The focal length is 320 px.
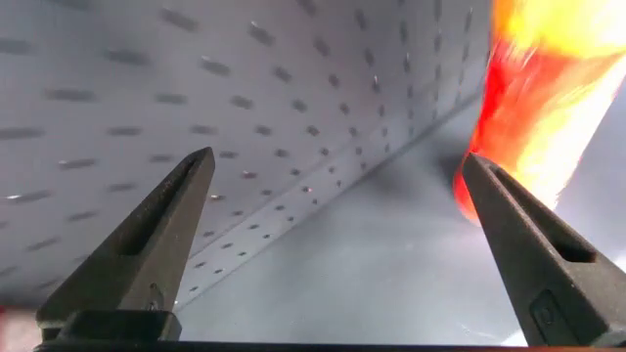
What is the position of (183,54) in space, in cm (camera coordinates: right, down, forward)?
(-5.1, -5.1, 12.6)

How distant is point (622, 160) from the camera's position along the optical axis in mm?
230

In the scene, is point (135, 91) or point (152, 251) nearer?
point (152, 251)

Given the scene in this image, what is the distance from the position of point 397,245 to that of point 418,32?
0.480 feet

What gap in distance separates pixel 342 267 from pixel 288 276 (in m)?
0.04

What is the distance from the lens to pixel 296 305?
241 mm

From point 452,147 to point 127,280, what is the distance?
0.25 m

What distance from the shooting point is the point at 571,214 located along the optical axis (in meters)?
0.22

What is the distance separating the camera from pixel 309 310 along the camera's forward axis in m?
0.24

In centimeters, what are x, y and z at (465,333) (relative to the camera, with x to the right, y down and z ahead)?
(9.9, 9.9, 20.5)

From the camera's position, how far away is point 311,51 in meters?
0.15

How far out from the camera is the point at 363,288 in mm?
233

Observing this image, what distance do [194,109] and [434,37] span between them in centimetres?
14.8

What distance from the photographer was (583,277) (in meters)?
0.07

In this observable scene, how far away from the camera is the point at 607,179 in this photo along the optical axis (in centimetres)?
22.6

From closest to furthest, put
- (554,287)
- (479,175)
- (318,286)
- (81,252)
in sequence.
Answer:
(554,287) < (479,175) < (81,252) < (318,286)

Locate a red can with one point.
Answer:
(528, 117)

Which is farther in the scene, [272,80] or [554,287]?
[272,80]
